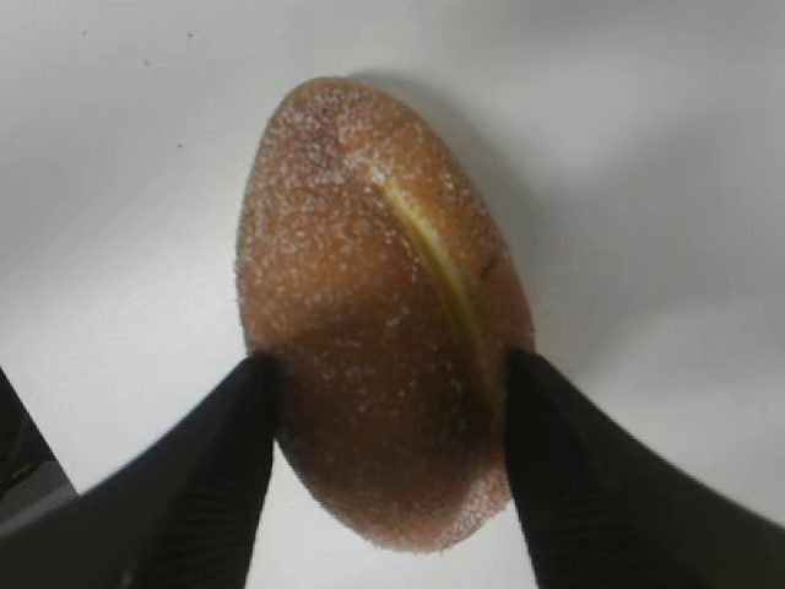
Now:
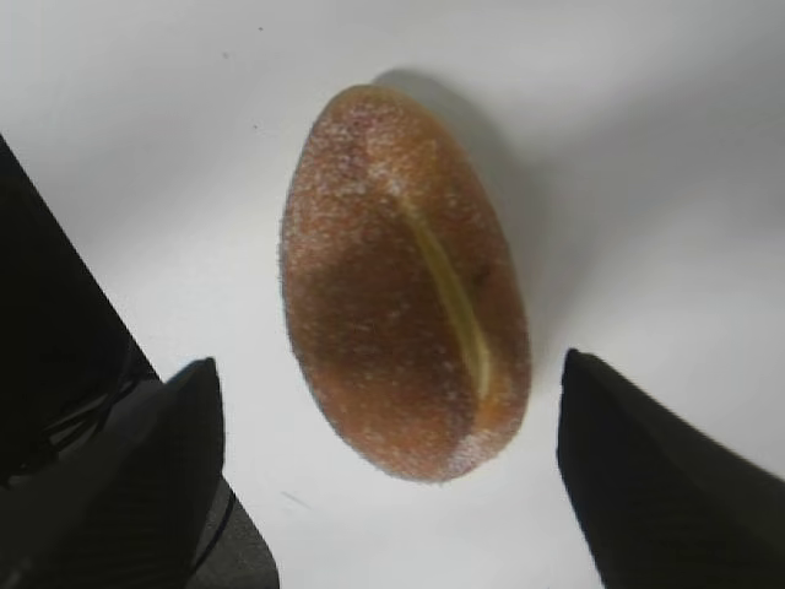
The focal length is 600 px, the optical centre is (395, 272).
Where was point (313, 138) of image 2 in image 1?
[272, 129]
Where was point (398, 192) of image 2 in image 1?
[382, 179]
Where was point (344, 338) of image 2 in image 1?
[327, 361]
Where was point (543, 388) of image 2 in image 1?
hidden
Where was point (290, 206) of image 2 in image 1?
[250, 208]
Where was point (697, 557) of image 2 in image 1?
on the gripper
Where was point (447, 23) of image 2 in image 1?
[409, 30]
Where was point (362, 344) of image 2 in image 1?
[351, 366]
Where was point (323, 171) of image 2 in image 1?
[290, 162]
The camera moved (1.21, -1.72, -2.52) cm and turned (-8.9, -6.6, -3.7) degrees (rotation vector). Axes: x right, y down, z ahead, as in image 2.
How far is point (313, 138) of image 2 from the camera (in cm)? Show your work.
Match in image 1: (272, 129)
Lens distortion: small
Corrected for the turn = (272, 129) rotated by (8.9, 6.6, 3.7) degrees = (351, 23)
Disparity in y = 23 - 138 = -115 px
Pixels from centre = 23 - 272 = -249 px
Depth = (focal length × move down - pixels from centre × move ahead) / disparity = (600 × (-1.72) - (-249) × (-2.52)) / (-115) = (-1032 - 627.48) / (-115) = -1659.48 / (-115) = 14.4 cm
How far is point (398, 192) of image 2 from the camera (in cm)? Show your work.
Match in image 1: (382, 179)
Lens distortion: small
Corrected for the turn = (382, 179) rotated by (8.9, 6.6, 3.7) degrees = (462, 81)
Disparity in y = 81 - 192 = -111 px
Pixels from centre = 81 - 272 = -191 px
Depth = (focal length × move down - pixels from centre × move ahead) / disparity = (600 × (-1.72) - (-191) × (-2.52)) / (-111) = (-1032 - 481.32) / (-111) = -1513.32 / (-111) = 13.6 cm
